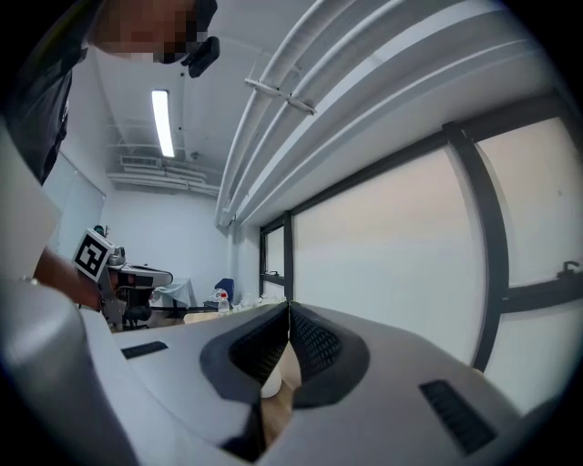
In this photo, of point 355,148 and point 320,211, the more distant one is point 320,211.
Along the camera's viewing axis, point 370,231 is 0.83 m out.
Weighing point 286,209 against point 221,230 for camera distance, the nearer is point 286,209.
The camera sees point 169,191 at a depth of 2.26 m.
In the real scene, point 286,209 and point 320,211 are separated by 0.50 m, point to point.
